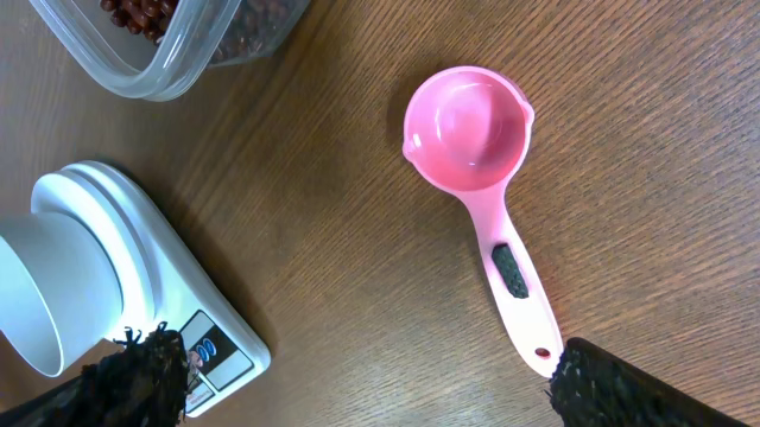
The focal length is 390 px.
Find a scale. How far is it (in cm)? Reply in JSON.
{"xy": [170, 292], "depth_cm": 27.7}
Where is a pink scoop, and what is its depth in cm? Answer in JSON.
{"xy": [468, 120], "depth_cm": 15.4}
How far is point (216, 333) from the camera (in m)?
0.271
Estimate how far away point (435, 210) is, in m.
0.182
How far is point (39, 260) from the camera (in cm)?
23.4
